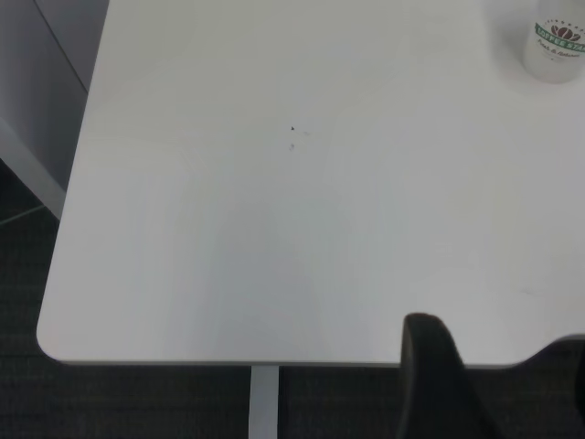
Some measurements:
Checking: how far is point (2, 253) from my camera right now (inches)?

55.2in

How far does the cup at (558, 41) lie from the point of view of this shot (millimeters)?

534mm

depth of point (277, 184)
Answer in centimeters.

53.7cm

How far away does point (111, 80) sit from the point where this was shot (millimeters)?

600mm

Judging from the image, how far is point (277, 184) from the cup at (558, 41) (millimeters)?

297mm

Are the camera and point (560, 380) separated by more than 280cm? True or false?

false

